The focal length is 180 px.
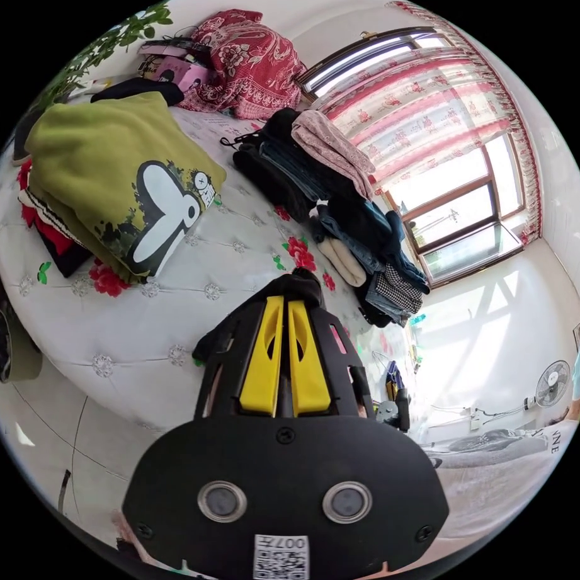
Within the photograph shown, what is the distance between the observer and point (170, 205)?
19.8 centimetres

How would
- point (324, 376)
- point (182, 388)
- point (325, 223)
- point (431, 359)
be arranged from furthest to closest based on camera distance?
1. point (431, 359)
2. point (325, 223)
3. point (182, 388)
4. point (324, 376)

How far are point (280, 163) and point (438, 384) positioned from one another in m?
2.331

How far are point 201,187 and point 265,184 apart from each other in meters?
0.367

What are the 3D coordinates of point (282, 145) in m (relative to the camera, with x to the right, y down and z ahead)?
(-0.024, -0.463, 0.459)

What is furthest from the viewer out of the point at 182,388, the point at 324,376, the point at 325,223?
the point at 325,223

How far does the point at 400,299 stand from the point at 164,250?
85.7 centimetres

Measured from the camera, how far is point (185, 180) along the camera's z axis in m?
0.218

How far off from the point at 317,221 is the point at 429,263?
213.4 cm

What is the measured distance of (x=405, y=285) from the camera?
2.259ft

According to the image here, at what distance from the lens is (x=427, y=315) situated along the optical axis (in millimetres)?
1846

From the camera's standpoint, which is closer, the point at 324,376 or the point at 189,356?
the point at 324,376

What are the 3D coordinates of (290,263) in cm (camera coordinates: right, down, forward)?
(0.2, -8.2, 54.2)

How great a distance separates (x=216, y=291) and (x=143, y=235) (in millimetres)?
183

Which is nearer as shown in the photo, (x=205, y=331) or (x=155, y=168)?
(x=155, y=168)

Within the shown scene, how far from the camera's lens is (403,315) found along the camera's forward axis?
78.1cm

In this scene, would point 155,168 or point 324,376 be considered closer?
point 324,376

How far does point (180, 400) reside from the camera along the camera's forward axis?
0.203 meters

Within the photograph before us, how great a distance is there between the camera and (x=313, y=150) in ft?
1.412

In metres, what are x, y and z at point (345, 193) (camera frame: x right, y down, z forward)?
(0.193, -0.340, 0.549)

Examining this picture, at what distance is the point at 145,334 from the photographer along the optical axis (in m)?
0.206

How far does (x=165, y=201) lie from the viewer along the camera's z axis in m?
0.189

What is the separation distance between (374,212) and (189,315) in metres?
0.663
